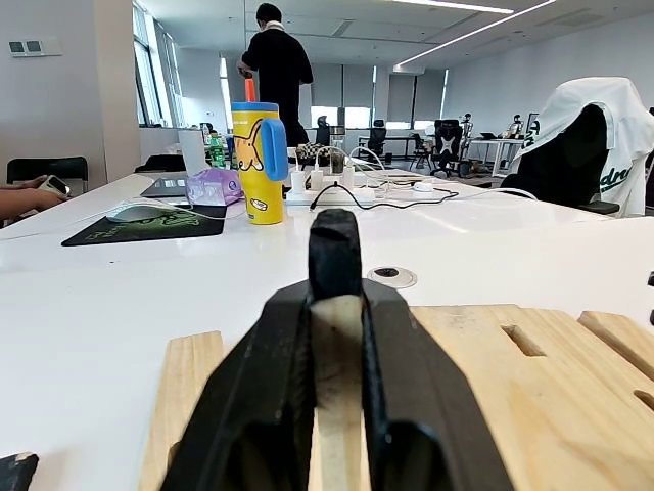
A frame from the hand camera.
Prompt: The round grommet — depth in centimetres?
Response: 36.2 cm

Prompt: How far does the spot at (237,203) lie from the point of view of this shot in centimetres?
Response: 78.5 cm

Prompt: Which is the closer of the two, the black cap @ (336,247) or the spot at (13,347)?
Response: the black cap @ (336,247)

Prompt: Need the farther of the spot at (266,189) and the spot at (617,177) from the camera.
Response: the spot at (617,177)

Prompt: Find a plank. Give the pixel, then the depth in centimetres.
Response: (184,377), 19.0 cm

